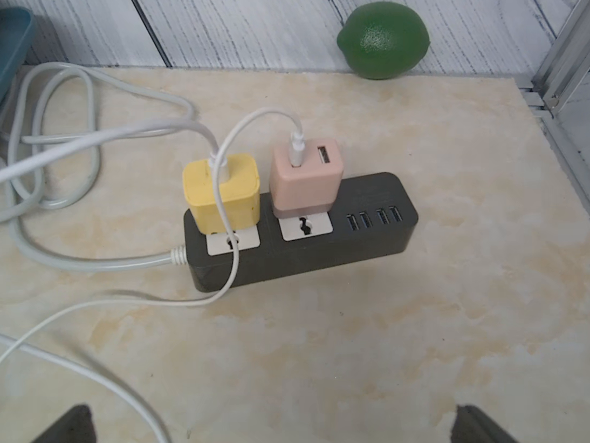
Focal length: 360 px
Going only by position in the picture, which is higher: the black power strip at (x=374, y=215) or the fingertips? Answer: the black power strip at (x=374, y=215)
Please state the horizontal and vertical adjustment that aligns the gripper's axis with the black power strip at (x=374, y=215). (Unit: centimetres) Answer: right 6 cm and down 3 cm
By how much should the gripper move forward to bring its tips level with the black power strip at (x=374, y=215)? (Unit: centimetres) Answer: 15 cm
